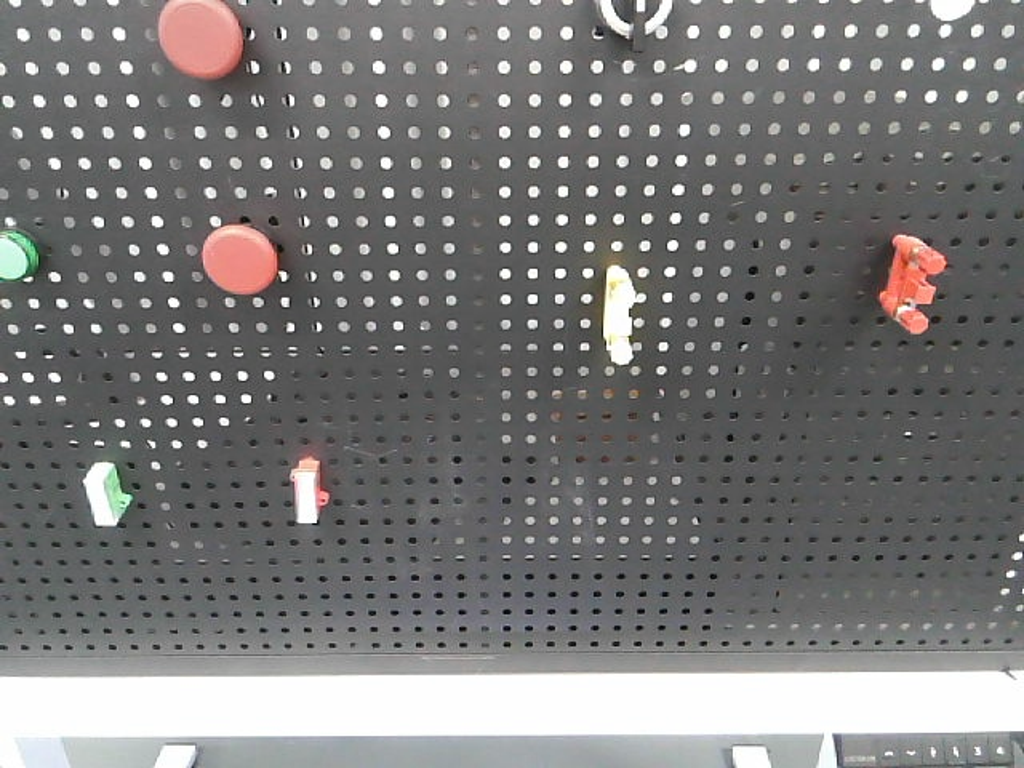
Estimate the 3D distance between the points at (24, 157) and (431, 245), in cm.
21.8
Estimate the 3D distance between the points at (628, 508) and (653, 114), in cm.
24.8
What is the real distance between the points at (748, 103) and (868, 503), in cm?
27.5
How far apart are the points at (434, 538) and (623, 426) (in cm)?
14.9
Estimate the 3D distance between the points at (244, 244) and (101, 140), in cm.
9.2
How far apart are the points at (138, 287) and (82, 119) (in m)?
0.09
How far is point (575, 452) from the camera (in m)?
0.50
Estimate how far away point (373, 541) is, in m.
0.53
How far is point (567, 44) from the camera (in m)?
0.40
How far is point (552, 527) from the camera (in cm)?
52.6
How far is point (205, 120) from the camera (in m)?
0.41
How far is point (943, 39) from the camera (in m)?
0.40
